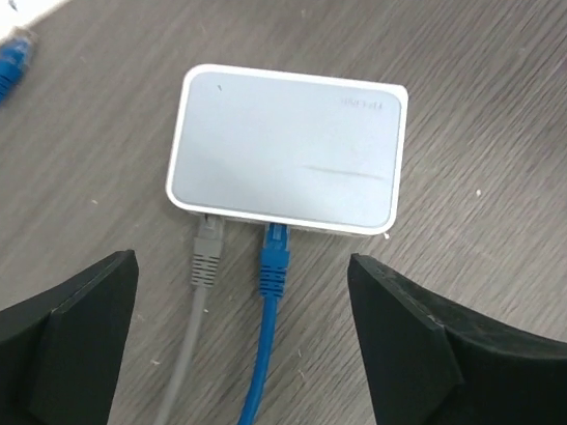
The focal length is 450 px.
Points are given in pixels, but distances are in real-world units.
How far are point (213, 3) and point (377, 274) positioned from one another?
7.01 inches

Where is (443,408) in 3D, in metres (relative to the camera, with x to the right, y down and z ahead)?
(0.030, 0.037, 0.087)

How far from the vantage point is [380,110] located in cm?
20.4

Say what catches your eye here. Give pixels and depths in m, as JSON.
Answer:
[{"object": "loose blue plug", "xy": [8, 63], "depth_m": 0.216}, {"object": "white switch", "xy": [288, 150], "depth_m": 0.202}, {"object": "grey plug", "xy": [207, 255], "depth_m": 0.203}]

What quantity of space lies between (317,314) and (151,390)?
0.09 m

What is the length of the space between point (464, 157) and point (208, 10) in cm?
15.1

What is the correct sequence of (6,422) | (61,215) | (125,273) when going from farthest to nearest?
(61,215)
(125,273)
(6,422)

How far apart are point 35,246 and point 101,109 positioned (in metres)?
0.08

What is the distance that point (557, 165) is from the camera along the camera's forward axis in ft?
0.74

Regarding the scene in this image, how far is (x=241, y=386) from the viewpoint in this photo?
0.691ft

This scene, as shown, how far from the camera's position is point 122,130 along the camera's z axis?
0.740ft

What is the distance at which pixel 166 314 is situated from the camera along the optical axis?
0.703 ft

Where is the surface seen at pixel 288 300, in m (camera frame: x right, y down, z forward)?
(0.002, 0.042, 0.216)

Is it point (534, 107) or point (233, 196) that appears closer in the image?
point (233, 196)

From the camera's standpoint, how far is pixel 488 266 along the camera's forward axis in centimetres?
21.9

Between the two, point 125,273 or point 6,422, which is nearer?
point 6,422

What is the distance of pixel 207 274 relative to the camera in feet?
0.67

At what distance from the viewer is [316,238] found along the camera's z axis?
0.22m
